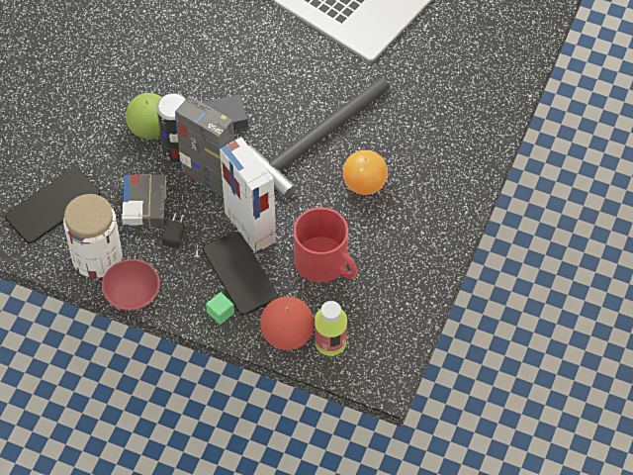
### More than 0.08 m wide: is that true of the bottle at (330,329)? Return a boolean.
false

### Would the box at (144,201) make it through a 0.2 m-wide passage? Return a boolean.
true

